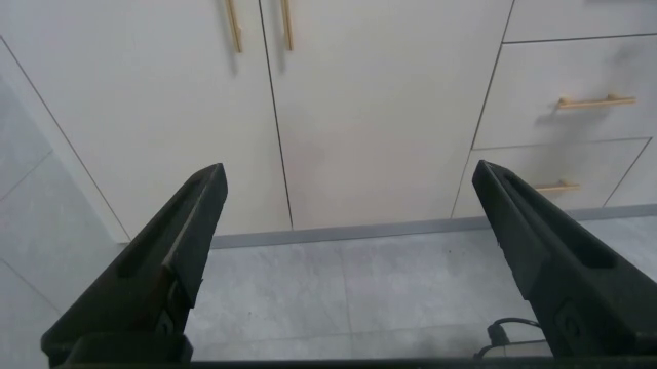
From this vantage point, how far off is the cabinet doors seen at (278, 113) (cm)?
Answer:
about 60.7 cm
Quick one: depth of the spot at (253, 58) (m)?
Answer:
about 0.538 m
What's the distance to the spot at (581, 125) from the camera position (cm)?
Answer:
about 69.0 cm
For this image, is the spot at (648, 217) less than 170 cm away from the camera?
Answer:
yes
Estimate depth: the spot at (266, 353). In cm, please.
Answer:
about 69.6 cm
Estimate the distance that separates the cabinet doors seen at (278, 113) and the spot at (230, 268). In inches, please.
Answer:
about 18.6 in
